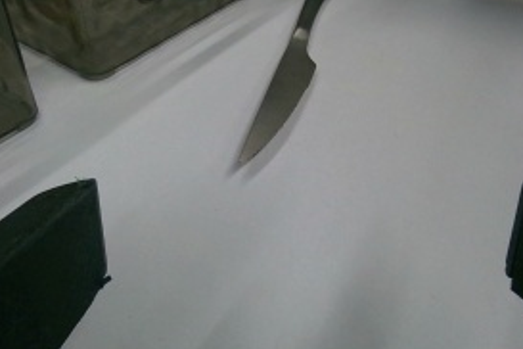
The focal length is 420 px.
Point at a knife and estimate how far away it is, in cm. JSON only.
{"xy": [284, 89], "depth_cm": 22.6}
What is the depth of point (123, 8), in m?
0.209
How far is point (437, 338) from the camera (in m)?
0.145
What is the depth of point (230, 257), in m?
0.157
